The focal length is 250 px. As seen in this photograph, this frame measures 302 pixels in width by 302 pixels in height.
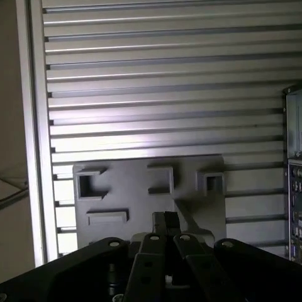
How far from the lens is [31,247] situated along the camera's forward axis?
112.7 cm

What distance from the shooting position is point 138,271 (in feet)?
0.276

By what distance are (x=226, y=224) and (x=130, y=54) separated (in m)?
0.284

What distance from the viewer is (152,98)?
1.175 feet

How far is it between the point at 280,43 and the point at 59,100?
0.329 metres

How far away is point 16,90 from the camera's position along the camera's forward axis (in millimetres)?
1114

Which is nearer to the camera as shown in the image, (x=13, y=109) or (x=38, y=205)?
(x=38, y=205)

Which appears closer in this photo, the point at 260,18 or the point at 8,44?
the point at 260,18

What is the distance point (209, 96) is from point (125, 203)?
194 millimetres

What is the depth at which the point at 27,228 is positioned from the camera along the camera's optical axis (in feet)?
3.677

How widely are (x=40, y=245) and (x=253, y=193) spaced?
1.064 feet

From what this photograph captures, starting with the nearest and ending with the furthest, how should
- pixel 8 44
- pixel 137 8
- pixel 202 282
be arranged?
pixel 202 282, pixel 137 8, pixel 8 44

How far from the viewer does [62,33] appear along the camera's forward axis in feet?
1.153

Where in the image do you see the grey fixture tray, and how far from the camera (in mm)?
(132,196), 355 mm

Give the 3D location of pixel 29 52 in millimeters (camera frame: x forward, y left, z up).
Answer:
(351, 174, 141)

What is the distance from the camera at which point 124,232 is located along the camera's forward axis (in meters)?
0.356

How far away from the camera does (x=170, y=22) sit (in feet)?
1.161

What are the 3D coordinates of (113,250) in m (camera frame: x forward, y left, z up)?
(0.104, 0.016, -0.042)
